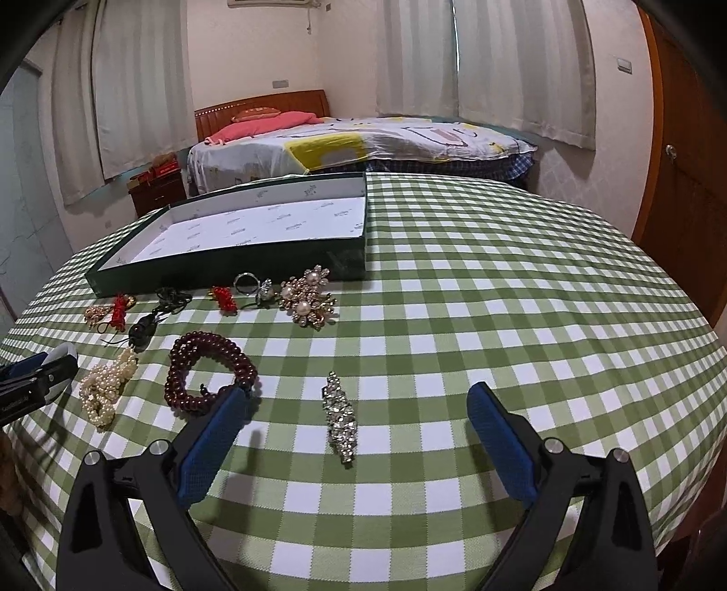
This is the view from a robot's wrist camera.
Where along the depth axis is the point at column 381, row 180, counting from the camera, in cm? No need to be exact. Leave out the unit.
40
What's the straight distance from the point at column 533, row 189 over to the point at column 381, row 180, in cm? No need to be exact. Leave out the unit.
146
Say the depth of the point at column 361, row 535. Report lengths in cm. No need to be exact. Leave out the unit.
8
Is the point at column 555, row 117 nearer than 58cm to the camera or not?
no
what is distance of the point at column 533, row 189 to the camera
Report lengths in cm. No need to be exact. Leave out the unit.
130
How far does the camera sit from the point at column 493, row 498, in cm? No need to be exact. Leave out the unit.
8
